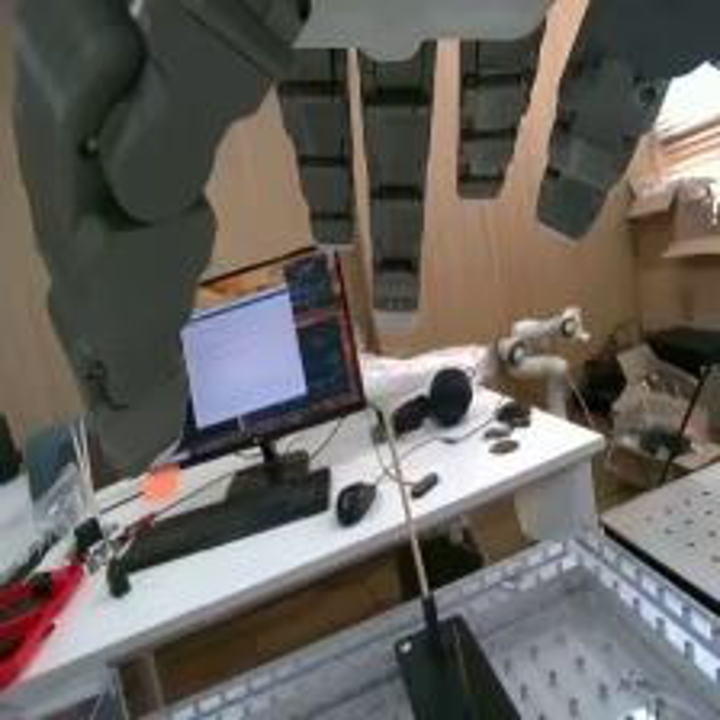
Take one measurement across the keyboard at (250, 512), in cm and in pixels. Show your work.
True size ≈ 42.9 cm
Opposite edges: (127, 551), (330, 488)
Size in the image = √((330 − 127)² + (551 − 488)²) = 213 px
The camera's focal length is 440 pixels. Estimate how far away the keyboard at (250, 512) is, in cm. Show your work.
Distance from the camera = focal length × true size ÷ size in the image = 440 × 42.9 ÷ 213 = 88.6 cm
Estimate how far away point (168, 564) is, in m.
0.837
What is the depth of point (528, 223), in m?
2.885
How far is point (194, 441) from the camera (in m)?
1.046
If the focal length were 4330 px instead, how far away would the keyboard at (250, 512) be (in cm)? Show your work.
Distance from the camera = focal length × true size ÷ size in the image = 4330 × 42.9 ÷ 213 = 872.1 cm
